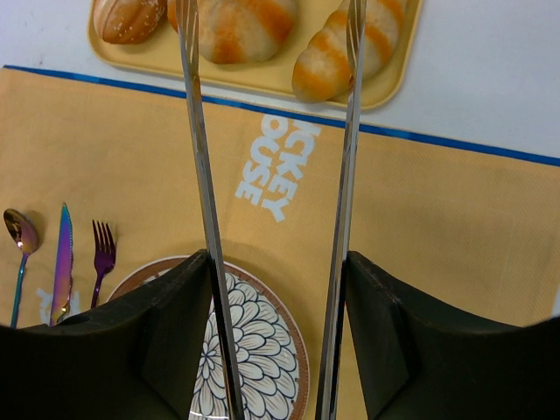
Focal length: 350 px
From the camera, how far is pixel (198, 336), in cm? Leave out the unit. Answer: 12.1
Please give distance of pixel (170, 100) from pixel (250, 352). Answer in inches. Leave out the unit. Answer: 10.0
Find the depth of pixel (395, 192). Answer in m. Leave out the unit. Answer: 0.300
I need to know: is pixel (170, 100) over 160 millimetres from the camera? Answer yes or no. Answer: yes
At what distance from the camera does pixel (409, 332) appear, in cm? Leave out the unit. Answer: 7.0
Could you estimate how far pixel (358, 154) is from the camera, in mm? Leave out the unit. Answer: 305
